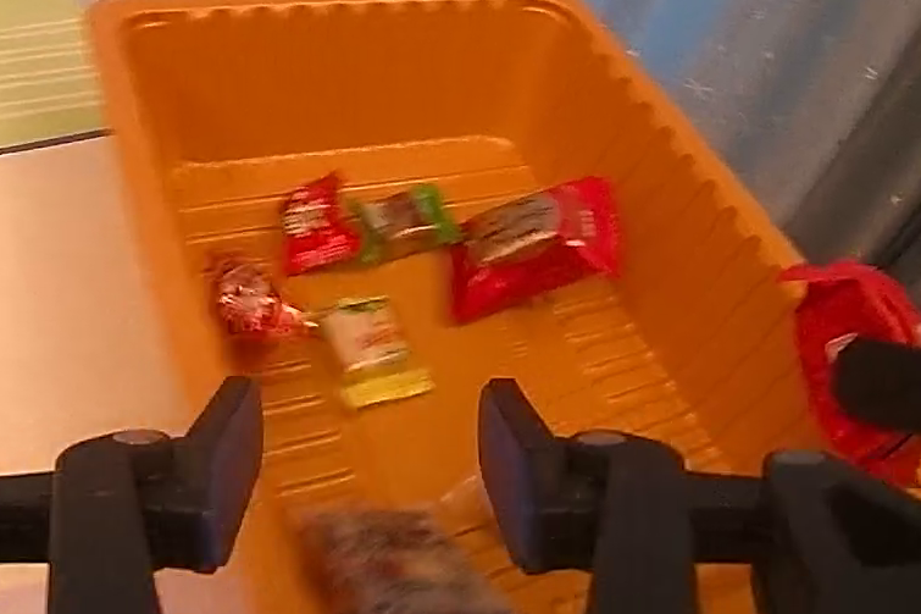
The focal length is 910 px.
Sorting items by how far they are from the camera, farthest first, does the larger red packet near (537,247) come after the blurred dark-wrapped snack near (412,571)?
no
In pixel coordinates with the origin at the top-left and y increasing downward, which has the smaller y value: the larger red packet near (537,247) or the yellow-white sachet near (376,352)?
the larger red packet
Working rightmost-first in the camera view, which should be grasped before the other, the yellow-white sachet near (376,352) or the larger red packet near (537,247)?
the larger red packet
